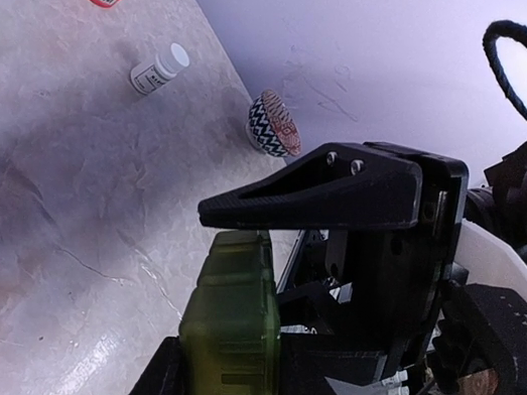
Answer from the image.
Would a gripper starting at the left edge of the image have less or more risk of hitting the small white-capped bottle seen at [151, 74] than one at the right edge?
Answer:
more
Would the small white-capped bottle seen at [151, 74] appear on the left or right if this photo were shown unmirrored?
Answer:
left
